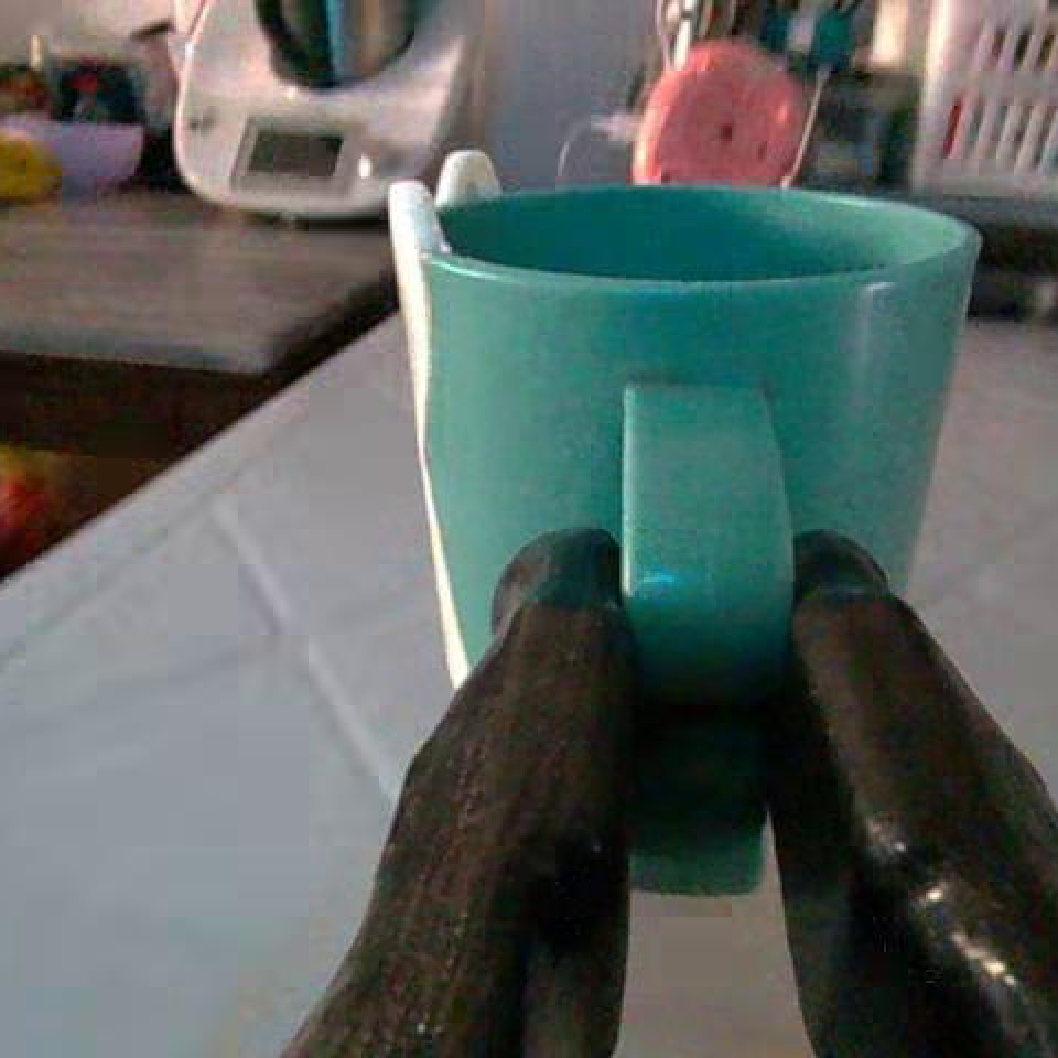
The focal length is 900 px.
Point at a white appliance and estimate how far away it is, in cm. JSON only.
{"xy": [265, 144], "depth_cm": 86.7}
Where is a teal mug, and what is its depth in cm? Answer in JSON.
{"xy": [702, 373], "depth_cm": 9.8}
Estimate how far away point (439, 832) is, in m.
0.060
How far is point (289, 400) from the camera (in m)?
0.438
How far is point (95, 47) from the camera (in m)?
1.073
